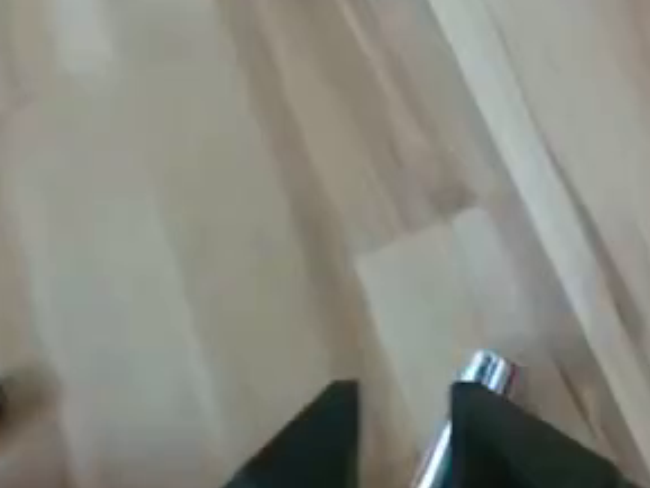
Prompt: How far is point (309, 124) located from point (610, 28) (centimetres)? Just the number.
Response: 7.8

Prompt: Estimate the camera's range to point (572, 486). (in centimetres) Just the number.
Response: 7.0

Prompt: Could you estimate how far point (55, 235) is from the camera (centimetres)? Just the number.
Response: 20.7

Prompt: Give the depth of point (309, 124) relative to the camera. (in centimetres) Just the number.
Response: 19.4

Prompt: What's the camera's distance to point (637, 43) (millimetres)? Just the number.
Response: 175

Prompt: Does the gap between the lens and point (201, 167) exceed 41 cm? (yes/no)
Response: no

